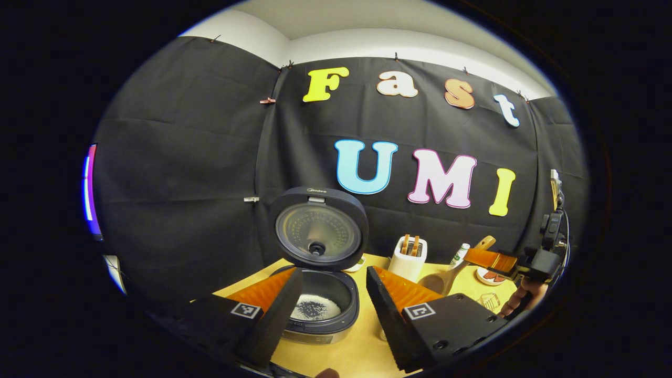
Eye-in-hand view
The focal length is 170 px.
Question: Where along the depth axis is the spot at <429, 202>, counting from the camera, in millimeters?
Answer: The depth is 759 mm.

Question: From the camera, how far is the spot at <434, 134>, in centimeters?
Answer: It's about 71.2 cm away.

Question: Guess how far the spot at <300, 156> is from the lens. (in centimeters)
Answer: Looks like 93.8 cm.

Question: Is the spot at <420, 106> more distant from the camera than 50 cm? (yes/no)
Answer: Yes.

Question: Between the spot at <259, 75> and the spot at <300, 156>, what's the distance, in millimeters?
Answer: Roughly 742 mm in a straight line.

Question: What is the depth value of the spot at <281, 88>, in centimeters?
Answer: About 94.1 cm from the camera.

